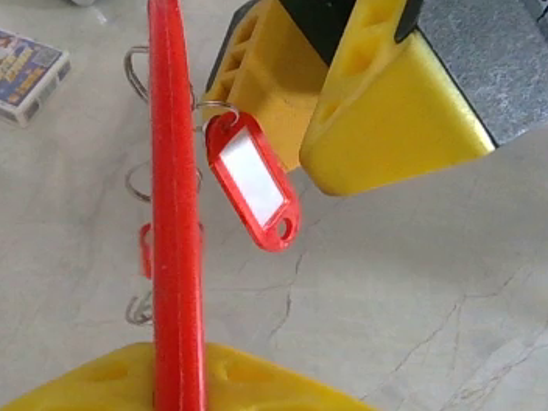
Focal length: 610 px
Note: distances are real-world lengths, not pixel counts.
the spot at 413,305 distance from the spot at 354,246 - 0.04 m
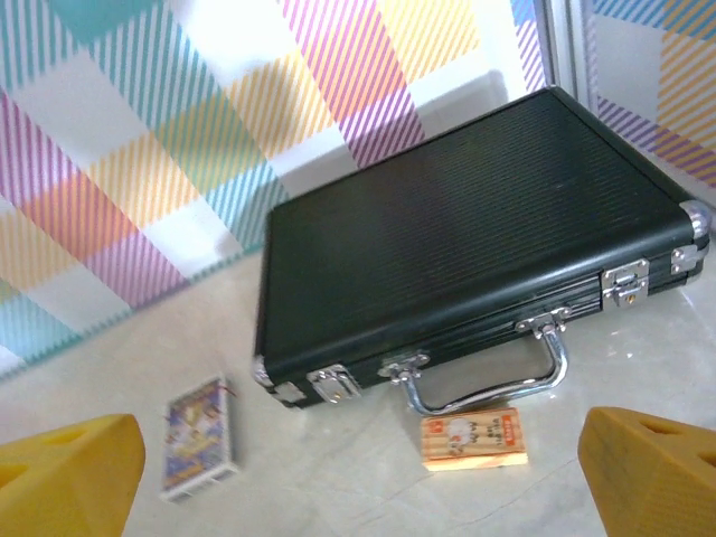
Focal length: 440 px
the spot at 27,323 distance from the spot at 299,311 - 0.46 m
